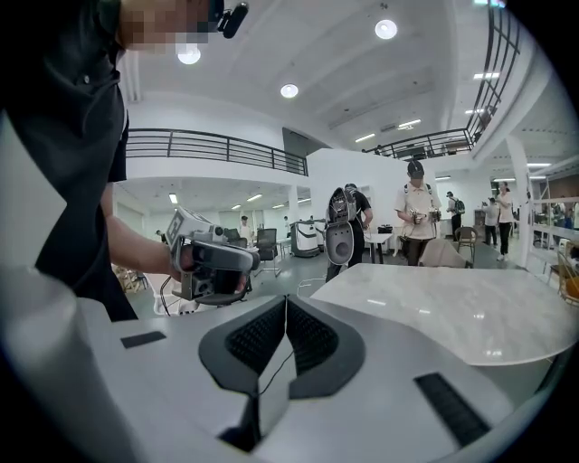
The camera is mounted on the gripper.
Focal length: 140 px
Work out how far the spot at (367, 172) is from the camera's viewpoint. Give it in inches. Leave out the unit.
136.7
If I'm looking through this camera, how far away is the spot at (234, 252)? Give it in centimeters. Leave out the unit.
17.2
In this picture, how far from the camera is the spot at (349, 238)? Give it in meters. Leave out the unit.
1.395
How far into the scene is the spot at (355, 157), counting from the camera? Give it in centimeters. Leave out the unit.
366.9
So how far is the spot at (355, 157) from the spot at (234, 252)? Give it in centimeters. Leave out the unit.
463.3
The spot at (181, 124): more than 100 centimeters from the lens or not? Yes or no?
yes
